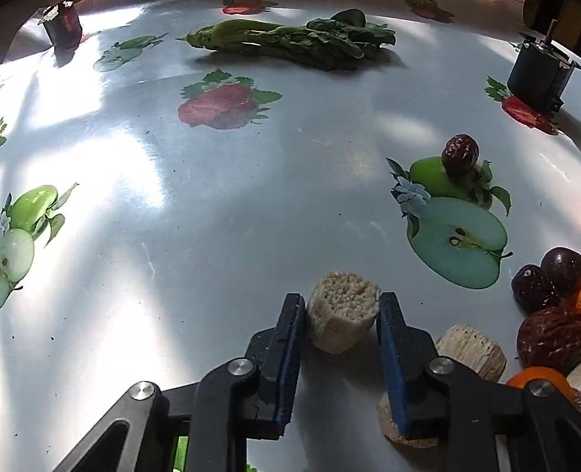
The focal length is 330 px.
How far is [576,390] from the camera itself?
80 millimetres

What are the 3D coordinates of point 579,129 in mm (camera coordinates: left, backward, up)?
(-277, -218, 102)

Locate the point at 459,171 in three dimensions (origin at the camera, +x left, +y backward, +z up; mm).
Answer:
(-96, -169, 36)

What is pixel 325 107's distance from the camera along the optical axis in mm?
213

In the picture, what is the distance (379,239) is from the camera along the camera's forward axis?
150mm

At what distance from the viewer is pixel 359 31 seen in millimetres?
250

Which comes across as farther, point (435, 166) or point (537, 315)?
point (435, 166)

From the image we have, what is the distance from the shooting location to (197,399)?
0.228 ft

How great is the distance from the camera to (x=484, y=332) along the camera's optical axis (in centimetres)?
12.1

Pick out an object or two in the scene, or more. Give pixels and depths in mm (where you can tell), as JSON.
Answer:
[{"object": "small dark bottle", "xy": [63, 20]}, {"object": "black motor", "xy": [542, 70], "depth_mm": 203}, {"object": "glossy fruit-printed desk", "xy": [234, 176], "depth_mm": 175}]

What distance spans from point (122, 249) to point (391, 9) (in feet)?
1.436

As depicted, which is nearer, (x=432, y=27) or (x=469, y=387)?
(x=469, y=387)

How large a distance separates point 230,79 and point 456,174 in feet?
0.599

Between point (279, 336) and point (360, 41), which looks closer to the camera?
point (279, 336)

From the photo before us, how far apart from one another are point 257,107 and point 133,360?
0.565 ft

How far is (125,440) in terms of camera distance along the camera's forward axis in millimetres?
59

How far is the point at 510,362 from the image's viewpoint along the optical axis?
4.38 inches

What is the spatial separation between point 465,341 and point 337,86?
0.203 meters
